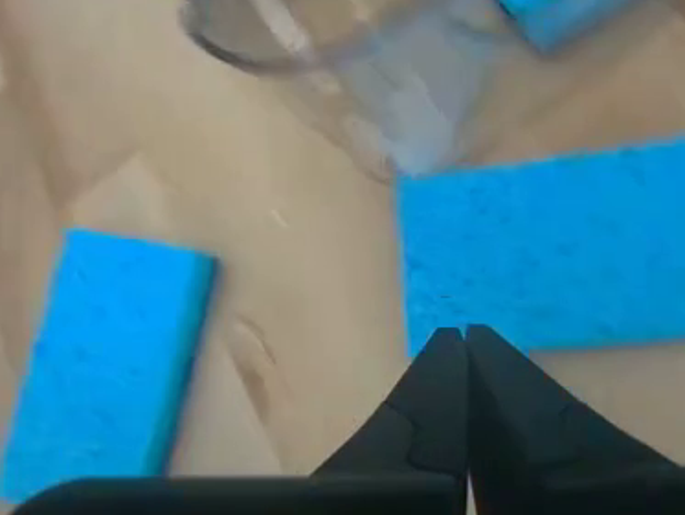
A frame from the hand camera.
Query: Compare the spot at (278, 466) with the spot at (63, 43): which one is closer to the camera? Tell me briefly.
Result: The spot at (278, 466) is nearer.
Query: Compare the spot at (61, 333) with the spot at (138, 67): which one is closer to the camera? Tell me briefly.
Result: The spot at (61, 333) is nearer.
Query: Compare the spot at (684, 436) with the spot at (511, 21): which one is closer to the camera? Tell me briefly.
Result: The spot at (684, 436) is nearer.
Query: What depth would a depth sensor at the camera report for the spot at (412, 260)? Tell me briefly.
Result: Looks like 199 millimeters.
